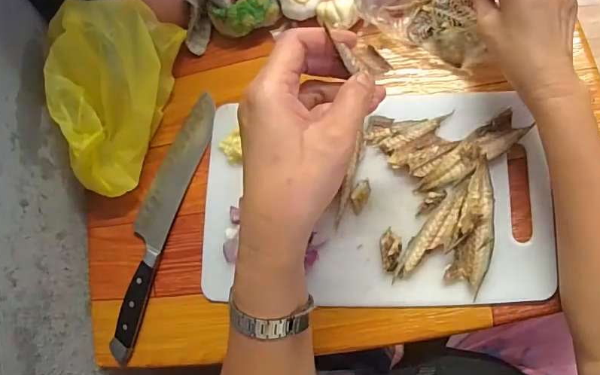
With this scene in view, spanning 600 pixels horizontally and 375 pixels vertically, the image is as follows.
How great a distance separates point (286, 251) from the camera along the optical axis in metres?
0.280

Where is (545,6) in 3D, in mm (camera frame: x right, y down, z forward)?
(182, -138, 296)

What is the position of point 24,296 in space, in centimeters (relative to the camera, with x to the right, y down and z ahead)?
(-26.7, 10.4, 37.7)

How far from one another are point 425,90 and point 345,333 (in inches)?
9.55

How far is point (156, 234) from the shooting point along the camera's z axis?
17.91 inches

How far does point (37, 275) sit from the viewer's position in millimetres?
404

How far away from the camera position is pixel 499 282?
0.364 metres

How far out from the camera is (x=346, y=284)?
1.329 feet

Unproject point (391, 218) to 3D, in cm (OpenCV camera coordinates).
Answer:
(8.0, 2.8, 40.3)

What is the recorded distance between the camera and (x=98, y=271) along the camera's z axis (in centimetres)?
46.7

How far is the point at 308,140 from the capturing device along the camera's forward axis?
0.879 ft

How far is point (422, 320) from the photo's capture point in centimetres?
38.4

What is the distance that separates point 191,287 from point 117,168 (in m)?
0.140

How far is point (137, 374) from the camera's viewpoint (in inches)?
22.93
